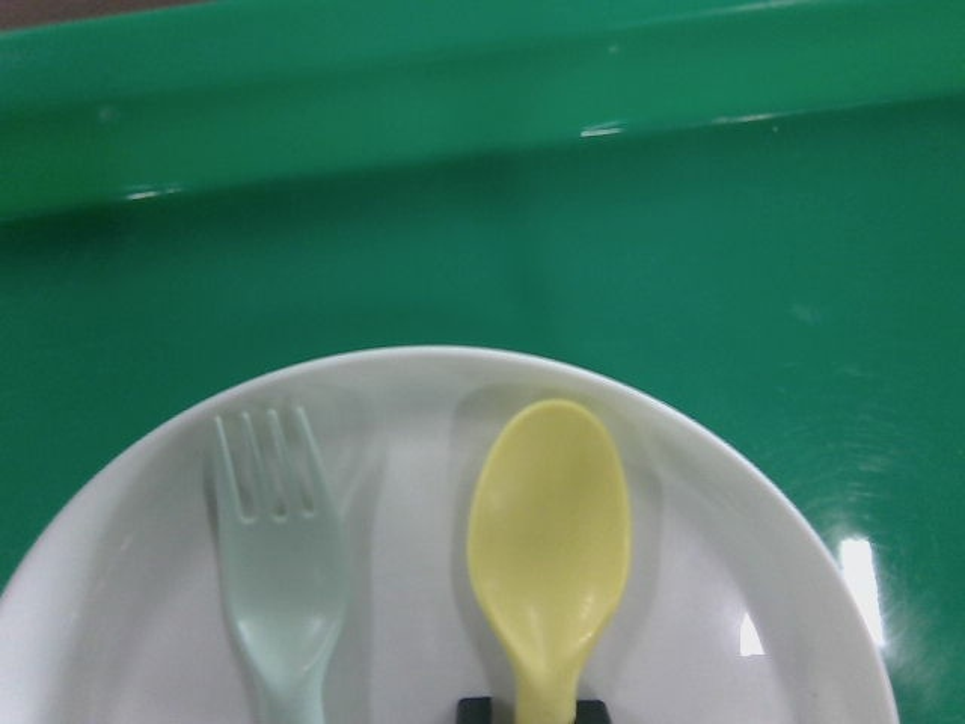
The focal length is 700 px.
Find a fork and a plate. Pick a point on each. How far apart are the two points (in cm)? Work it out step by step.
Fork: pixel (282, 561), depth ≈ 14.5 cm
Plate: pixel (739, 625), depth ≈ 15.0 cm
Gap across the image ≈ 9.8 cm
Depth gap = 15.0 - 14.5 = 0.5 cm
Total distance = √(gap across the image² + depth gap²) = √(9.8² + 0.5²) = 9.8 cm
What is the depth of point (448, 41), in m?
0.12
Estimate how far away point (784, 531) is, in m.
0.14
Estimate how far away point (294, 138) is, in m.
0.14
